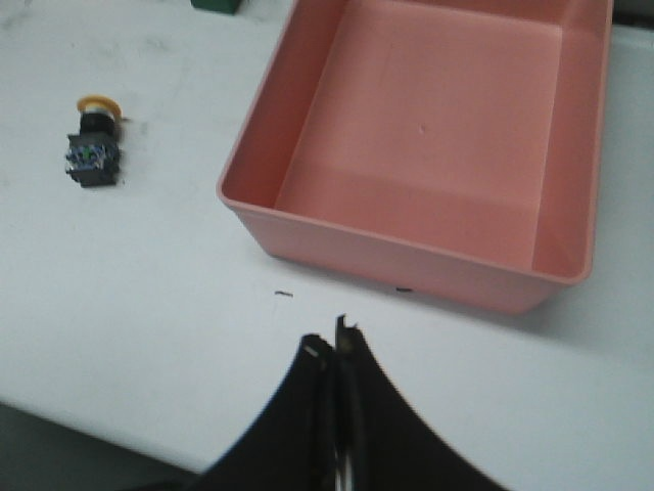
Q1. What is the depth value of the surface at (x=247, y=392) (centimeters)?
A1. 38.4 cm

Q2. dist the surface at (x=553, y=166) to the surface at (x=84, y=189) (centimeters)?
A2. 41.6 cm

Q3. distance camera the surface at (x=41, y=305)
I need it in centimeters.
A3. 42.7 cm

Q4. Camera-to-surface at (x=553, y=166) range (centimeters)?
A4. 41.7 cm

